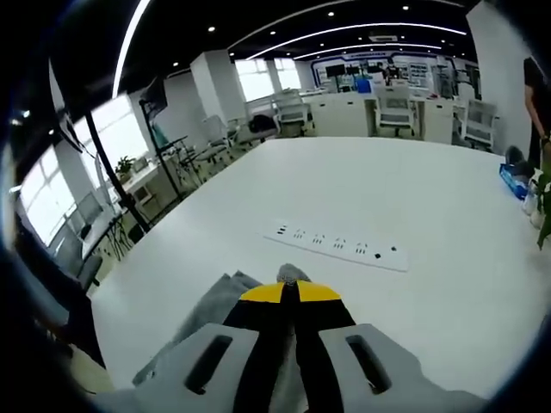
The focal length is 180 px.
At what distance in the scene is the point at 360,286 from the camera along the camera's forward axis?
237 mm

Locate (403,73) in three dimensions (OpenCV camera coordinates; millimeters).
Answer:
(3788, -4081, 3805)

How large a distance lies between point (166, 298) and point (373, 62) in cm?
723.1

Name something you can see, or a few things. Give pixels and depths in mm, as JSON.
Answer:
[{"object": "table", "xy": [413, 197], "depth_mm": 349}, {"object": "power strip", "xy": [337, 244], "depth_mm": 315}]

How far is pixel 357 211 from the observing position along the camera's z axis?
37.0 cm

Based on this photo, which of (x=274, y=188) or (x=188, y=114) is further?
(x=188, y=114)

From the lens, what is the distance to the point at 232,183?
64.7 centimetres

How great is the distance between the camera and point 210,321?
23.4 cm

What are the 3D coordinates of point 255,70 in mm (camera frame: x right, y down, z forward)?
(-979, -4254, 4799)

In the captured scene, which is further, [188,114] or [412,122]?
[188,114]

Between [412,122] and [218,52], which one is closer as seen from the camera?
[412,122]

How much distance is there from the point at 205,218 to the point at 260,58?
21.692ft

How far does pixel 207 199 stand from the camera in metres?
0.605

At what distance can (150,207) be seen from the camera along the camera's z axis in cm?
278.6

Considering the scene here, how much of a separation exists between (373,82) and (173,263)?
323.1 cm

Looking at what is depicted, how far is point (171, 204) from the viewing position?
2644 millimetres

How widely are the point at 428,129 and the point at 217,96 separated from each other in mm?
4040

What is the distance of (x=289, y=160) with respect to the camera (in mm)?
683
